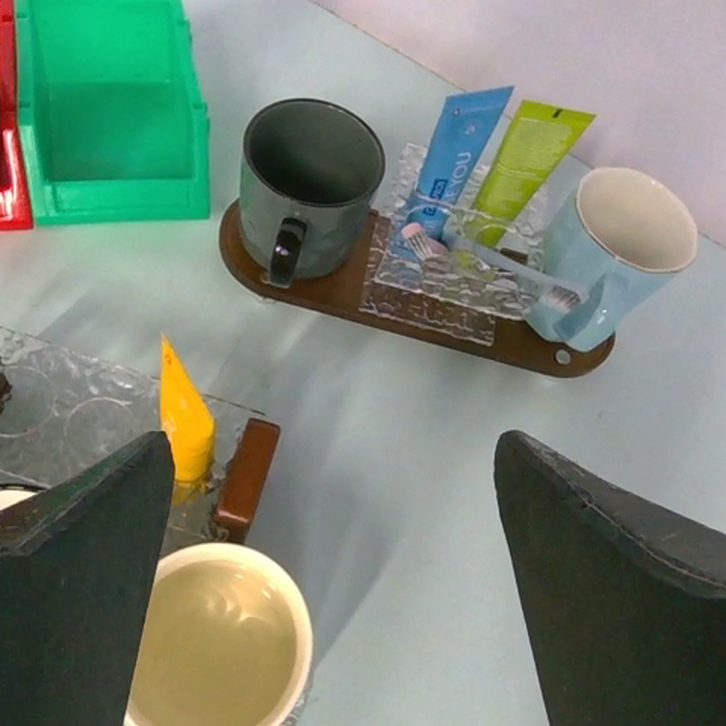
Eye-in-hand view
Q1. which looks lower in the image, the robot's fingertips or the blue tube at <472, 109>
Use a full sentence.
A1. In the image, the robot's fingertips appear lower than the blue tube at <472, 109>.

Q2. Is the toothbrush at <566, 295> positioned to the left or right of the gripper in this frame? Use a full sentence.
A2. Horizontally, the toothbrush at <566, 295> is offset from the gripper to the right.

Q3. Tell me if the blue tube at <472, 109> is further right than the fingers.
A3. yes

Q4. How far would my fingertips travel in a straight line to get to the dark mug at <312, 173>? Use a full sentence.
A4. Measured at the fingertips, my distance to the dark mug at <312, 173> is 34.7 cm.

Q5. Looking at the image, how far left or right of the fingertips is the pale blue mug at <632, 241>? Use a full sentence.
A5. In the left-right direction, the pale blue mug at <632, 241> is displaced from the claw by 19.6 cm right.

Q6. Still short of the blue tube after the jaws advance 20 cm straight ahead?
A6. yes

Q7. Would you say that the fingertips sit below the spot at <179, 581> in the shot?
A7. No.

